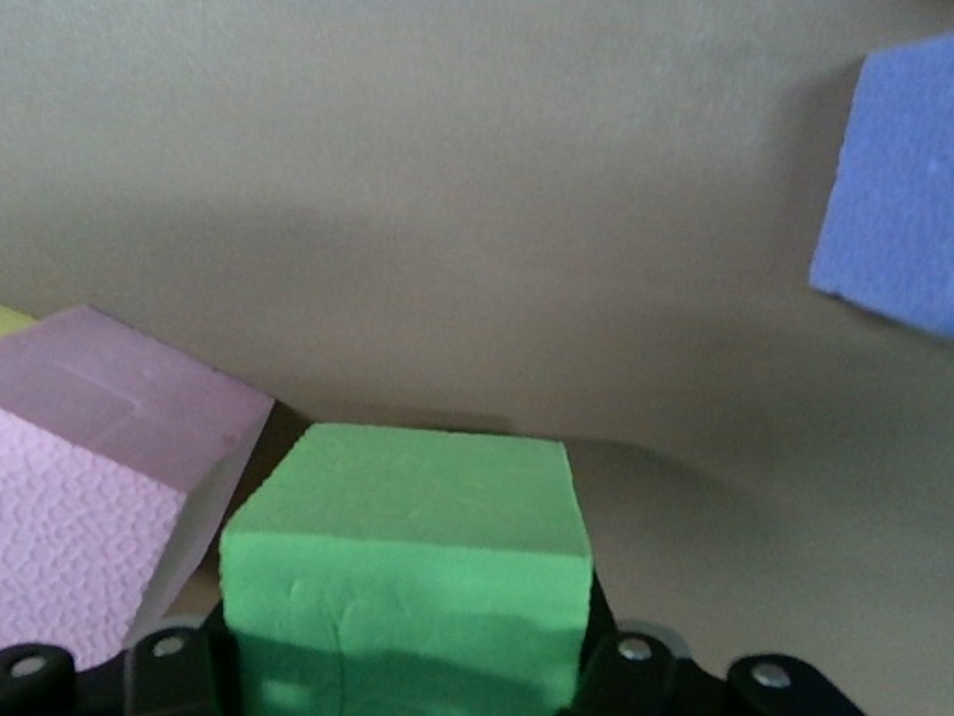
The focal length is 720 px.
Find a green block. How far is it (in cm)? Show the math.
Position in the image: (404, 566)
Endpoints: (224, 596), (590, 596)
Span in the image = 590 − 224 = 366 px
Actual span ≈ 5.9 cm
Depth = focal length × actual span / span in the image = 720 × 5.9 / 366 = 11.6 cm
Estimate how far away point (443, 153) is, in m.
0.19
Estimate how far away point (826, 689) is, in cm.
10.4
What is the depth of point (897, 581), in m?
0.21
